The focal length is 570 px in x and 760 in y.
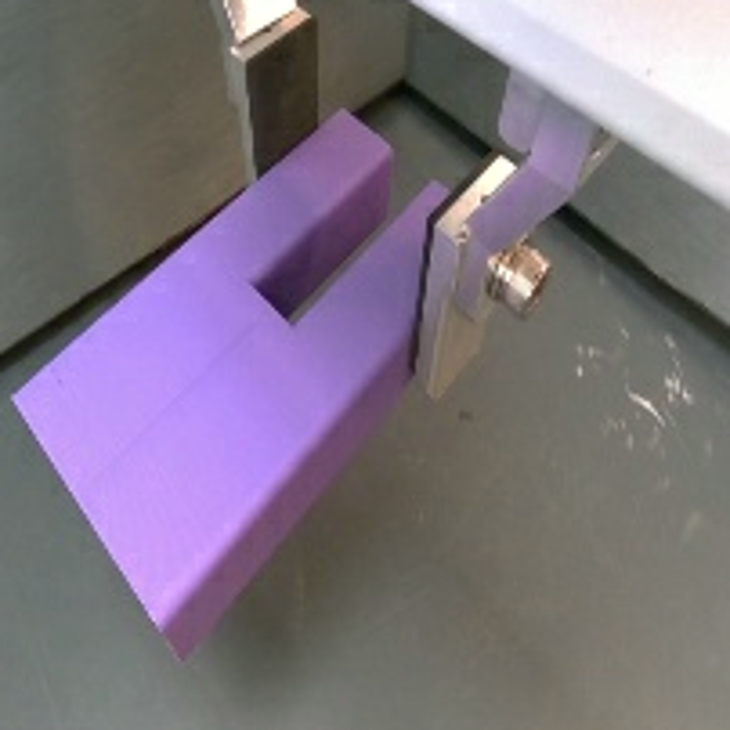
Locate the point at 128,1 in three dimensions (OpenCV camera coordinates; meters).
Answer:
(-0.101, -0.116, 0.235)

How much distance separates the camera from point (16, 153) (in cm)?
21.6

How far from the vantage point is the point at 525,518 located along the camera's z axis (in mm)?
196

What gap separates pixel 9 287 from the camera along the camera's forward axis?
21.7 cm

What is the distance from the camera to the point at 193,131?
0.826ft

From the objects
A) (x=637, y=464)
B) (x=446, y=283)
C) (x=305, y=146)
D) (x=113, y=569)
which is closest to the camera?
(x=446, y=283)

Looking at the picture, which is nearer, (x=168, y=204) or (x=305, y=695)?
(x=305, y=695)

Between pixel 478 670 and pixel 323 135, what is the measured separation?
127mm

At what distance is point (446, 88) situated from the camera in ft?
0.98

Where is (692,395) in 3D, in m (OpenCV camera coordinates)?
(0.125, 0.009, 0.223)

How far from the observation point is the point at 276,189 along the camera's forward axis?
0.487 feet

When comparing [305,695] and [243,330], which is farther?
[305,695]

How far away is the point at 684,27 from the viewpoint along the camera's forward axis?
0.06m

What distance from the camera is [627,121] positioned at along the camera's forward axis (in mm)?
67

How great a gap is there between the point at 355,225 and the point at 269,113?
1.28 inches

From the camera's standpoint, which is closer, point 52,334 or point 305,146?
point 305,146

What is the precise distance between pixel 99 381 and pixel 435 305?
2.89 inches

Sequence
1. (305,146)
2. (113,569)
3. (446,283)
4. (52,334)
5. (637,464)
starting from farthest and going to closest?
(52,334), (637,464), (113,569), (305,146), (446,283)

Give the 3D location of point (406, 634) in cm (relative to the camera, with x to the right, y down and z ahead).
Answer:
(1.3, 6.3, 17.6)

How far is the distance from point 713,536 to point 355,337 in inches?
5.70

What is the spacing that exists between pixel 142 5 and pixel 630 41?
0.759 ft

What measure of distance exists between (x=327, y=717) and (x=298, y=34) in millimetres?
142

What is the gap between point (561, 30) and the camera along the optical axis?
0.07 m
